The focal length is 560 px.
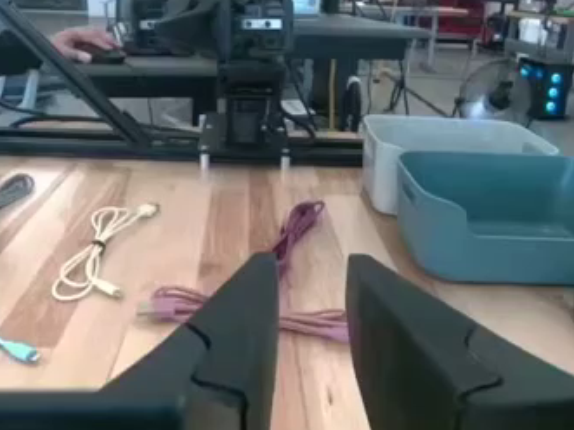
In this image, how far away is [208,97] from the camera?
3.547 feet

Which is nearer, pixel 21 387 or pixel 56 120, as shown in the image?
pixel 21 387

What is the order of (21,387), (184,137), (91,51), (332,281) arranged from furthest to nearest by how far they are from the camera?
(91,51) > (184,137) > (332,281) > (21,387)

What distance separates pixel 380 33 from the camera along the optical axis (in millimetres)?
1121

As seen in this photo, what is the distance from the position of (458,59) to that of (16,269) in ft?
16.651

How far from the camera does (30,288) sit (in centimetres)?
44.1

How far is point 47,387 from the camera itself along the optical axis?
344 millimetres

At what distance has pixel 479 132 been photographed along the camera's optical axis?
0.710 m

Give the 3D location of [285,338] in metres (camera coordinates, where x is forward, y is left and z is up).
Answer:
(0.406, 0.002, -0.087)

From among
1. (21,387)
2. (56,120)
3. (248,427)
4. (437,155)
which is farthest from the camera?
(56,120)

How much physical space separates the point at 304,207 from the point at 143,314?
0.231m

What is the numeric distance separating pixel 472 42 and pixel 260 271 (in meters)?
5.134

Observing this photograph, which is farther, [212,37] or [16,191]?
[16,191]

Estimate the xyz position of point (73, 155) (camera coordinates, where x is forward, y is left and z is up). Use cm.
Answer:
(73.4, 28.3, 8.0)

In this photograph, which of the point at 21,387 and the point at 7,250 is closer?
the point at 21,387

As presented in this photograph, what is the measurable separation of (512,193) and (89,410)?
1.993 ft

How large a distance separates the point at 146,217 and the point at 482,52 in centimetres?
478.4

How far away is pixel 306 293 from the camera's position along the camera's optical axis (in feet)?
1.525

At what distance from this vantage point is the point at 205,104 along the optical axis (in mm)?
1099

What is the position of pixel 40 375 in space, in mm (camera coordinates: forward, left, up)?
(353, 155, -100)

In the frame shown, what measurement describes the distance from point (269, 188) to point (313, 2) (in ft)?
2.748

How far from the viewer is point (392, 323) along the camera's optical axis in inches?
3.15

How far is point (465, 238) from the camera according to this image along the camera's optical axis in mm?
465
